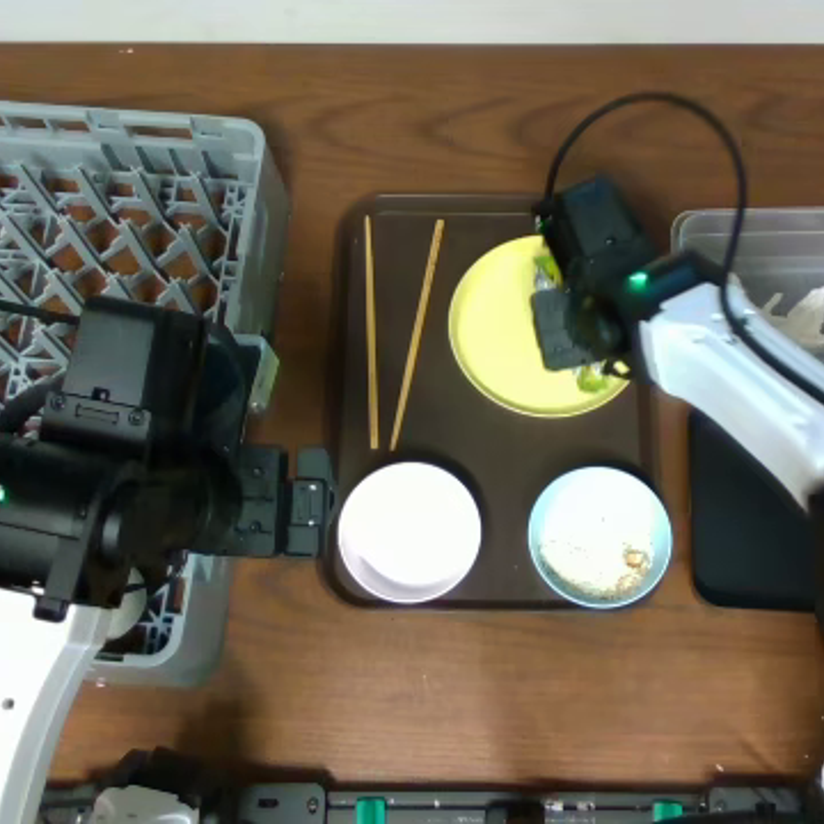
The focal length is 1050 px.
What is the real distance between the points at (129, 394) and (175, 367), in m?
0.03
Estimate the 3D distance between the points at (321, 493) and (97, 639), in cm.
18.3
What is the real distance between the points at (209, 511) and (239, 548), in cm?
4.3
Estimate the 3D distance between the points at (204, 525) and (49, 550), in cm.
14.5
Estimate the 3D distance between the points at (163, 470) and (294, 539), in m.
0.11
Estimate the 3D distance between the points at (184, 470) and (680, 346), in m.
0.28
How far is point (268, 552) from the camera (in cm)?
58.1
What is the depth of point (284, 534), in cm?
60.0
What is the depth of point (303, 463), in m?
0.61
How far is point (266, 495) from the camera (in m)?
0.58
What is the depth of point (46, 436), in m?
0.47
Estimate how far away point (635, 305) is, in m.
0.63
